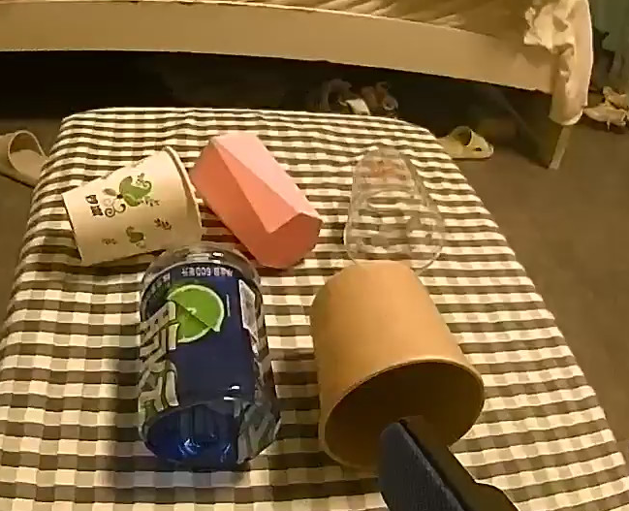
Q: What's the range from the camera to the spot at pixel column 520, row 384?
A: About 37.8 cm from the camera.
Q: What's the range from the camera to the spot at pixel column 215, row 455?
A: Close to 28.1 cm.
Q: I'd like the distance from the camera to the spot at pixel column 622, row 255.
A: About 150.7 cm from the camera.
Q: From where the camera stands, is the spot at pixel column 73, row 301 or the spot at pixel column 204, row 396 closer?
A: The nearer one is the spot at pixel column 204, row 396.
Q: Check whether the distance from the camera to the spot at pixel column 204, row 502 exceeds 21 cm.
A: yes
